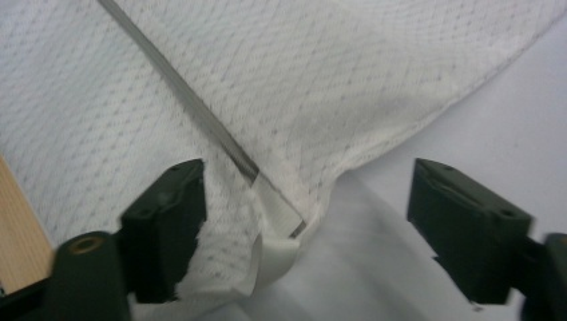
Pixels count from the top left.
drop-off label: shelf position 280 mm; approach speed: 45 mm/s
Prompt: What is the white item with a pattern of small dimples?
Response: A piece of cloth, perhaps a towel

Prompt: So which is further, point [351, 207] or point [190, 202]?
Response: Point [351, 207]

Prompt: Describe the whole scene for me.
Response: A white textured cloth lies across a pale, smooth surface, with a long grey strip running over it to a folded, bunched-up part. The dark fingers of a gripper are visible on the left and right, and a wood-coloured surface shows at the left edge.

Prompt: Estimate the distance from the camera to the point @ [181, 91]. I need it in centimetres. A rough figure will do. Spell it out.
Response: Fifteen centimetres

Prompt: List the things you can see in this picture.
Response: A white textured cloth with a grey strip on it, a pale smooth surface, a bit of wood-coloured surface, and two dark gripper fingers.

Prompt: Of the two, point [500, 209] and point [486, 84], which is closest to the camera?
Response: Point [500, 209]

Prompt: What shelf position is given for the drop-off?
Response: 280 mm

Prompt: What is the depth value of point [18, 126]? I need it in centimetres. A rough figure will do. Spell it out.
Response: Fifteen centimetres

